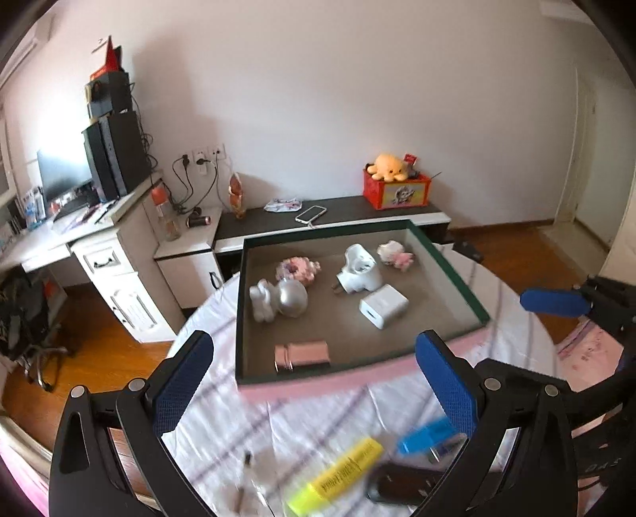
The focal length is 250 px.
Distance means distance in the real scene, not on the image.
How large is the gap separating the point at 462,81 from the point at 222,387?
1.792m

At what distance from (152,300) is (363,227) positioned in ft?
3.110

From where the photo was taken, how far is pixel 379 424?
19.8cm

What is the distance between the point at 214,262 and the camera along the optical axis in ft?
3.333

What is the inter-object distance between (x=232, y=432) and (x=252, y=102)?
1.230 m

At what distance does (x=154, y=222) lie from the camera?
0.953 m

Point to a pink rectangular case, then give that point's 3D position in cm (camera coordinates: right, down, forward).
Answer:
(302, 354), at (-0.9, 8.8, 22.1)

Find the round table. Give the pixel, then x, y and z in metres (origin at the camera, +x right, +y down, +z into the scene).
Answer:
(513,302), at (0.327, 0.067, 0.294)

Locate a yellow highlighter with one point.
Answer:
[338, 473]

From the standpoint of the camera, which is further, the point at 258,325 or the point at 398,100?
the point at 398,100

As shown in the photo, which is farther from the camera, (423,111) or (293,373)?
(423,111)

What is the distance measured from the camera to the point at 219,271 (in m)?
1.055

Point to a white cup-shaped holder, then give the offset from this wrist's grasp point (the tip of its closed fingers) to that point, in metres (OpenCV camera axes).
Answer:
(358, 274), offset (0.060, -0.018, 0.183)

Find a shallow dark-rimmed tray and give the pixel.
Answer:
[453, 276]

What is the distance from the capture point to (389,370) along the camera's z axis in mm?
219

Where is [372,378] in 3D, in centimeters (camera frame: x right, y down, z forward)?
(6.1, 11.7, 22.1)

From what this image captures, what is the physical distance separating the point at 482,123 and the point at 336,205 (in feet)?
4.026

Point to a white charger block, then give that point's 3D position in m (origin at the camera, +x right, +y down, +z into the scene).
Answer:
[384, 306], at (0.089, 0.056, 0.290)

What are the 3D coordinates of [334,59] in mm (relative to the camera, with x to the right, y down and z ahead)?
(111, -988, 892)

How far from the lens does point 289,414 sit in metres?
0.214

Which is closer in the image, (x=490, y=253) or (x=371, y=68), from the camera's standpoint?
(x=371, y=68)

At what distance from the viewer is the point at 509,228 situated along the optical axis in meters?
1.818

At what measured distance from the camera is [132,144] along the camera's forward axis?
2.610 ft
